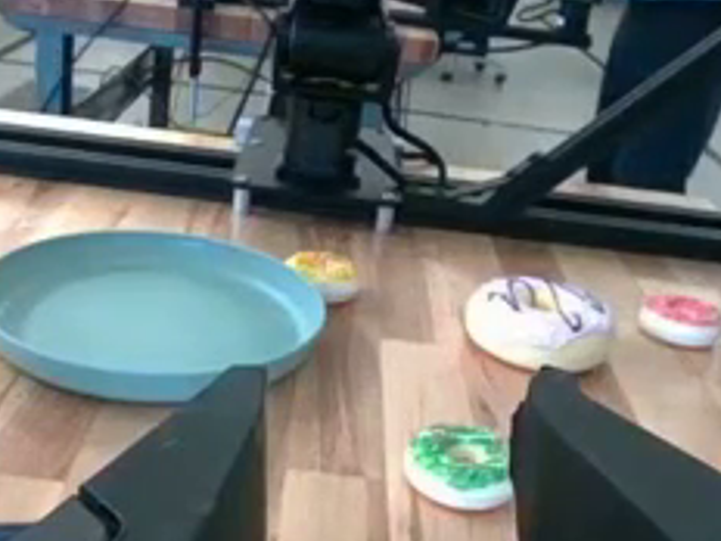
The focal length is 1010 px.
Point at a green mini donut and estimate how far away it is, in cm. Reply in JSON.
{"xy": [455, 455], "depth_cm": 44.6}
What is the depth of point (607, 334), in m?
0.58
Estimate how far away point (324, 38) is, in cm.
71.6
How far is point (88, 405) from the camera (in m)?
0.47
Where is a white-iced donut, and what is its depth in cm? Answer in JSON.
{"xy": [539, 321], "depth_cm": 57.7}
